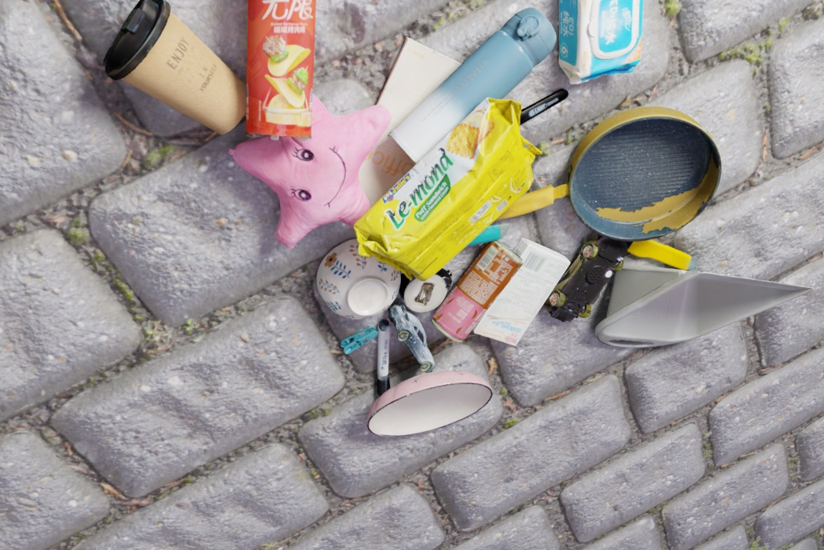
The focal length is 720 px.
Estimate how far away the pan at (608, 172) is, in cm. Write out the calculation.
Edges: (500, 217), (719, 153)
True span ≈ 30.6 cm
Span in the image = sqrt((719 - 500)^2 + (217 - 153)^2) = 228 px
Distance from the camera = focal length * true span / span in the image = 720 * 30.6 / 228 = 96.6 cm
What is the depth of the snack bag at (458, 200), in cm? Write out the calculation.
Edges: (360, 253), (519, 102)
True span ≈ 26.6 cm
Span in the image = sqrt((519 - 360)^2 + (253 - 102)^2) = 219 px
Distance from the camera = focal length * true span / span in the image = 720 * 26.6 / 219 = 87.5 cm
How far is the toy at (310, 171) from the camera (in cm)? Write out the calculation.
Edges: (260, 181), (388, 111)
True span ≈ 16.9 cm
Span in the image = sqrt((388 - 260)^2 + (181 - 111)^2) = 146 px
Distance from the camera = focal length * true span / span in the image = 720 * 16.9 / 146 = 83.3 cm
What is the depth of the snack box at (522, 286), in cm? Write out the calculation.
Edges: (546, 246), (499, 341)
True span ≈ 15.6 cm
Span in the image = sqrt((546 - 499)^2 + (341 - 246)^2) = 106 px
Distance from the camera = focal length * true span / span in the image = 720 * 15.6 / 106 = 106.0 cm
